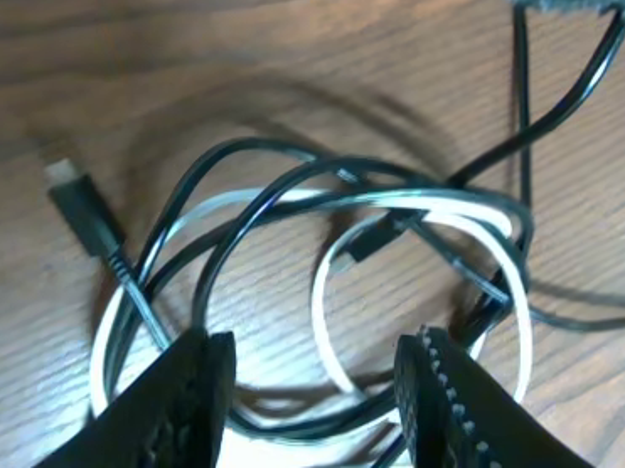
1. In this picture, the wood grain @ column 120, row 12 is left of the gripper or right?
With respect to the fingers, the wood grain @ column 120, row 12 is located on the left.
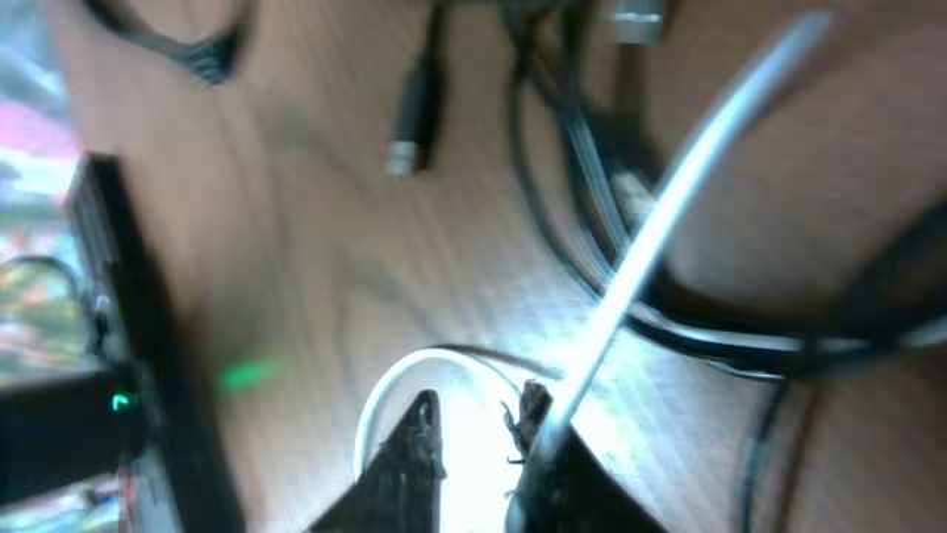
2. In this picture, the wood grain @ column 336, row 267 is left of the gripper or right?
With respect to the fingers, the wood grain @ column 336, row 267 is located on the left.
